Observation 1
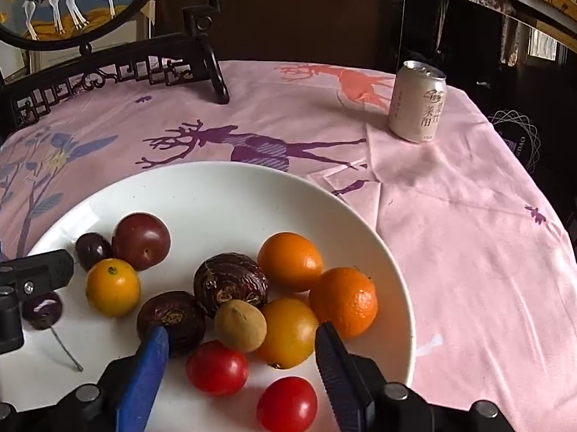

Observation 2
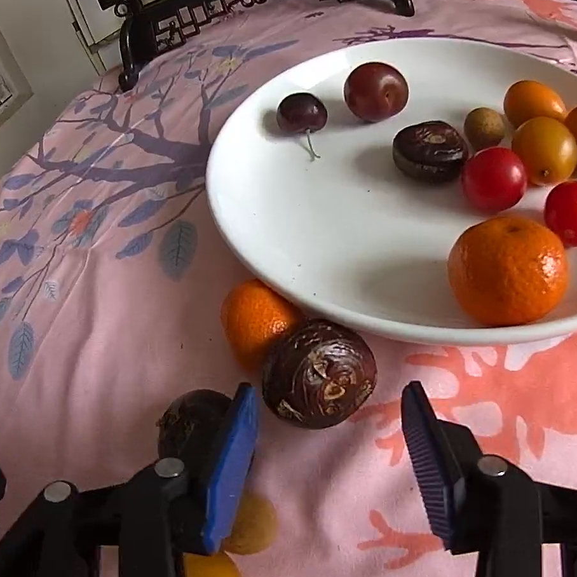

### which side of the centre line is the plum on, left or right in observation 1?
Left

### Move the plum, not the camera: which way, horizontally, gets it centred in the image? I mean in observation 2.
Left

